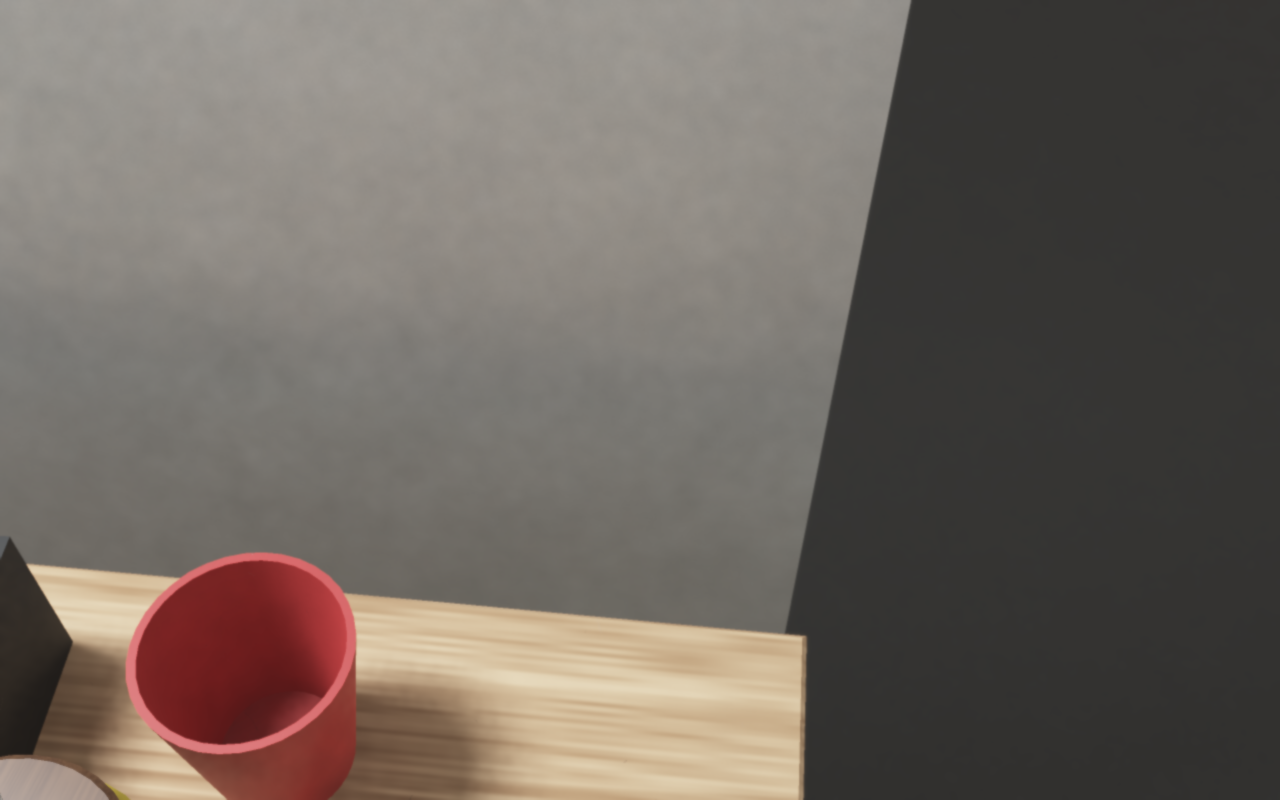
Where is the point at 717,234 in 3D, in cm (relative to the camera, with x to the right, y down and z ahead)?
(3.2, -6.8, 56.9)

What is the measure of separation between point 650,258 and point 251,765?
261mm

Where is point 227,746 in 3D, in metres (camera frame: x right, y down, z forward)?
(-0.130, 0.109, 0.434)

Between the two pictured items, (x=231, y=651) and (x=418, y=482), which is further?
(x=418, y=482)

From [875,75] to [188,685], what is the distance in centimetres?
33.0

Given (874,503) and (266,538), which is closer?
(266,538)

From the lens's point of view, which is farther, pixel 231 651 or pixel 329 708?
pixel 231 651

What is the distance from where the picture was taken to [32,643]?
51.0cm

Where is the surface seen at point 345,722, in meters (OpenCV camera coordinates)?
(-0.102, 0.111, 0.474)

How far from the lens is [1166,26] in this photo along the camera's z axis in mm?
2102

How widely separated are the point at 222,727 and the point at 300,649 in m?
0.043

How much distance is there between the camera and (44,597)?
0.518 meters

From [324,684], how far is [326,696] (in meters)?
0.076

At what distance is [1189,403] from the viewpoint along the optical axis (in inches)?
64.12

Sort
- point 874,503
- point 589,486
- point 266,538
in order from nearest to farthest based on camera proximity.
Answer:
1. point 589,486
2. point 266,538
3. point 874,503

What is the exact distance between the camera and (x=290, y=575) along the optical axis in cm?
48.1

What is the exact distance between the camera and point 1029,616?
144.1 centimetres

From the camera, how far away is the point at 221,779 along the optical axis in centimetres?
46.1

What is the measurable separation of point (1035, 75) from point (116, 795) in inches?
74.27

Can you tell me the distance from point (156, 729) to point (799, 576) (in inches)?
42.61

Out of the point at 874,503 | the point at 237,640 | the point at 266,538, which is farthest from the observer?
the point at 874,503

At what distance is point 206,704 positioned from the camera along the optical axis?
0.503 metres

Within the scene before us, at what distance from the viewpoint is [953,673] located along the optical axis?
1397 mm
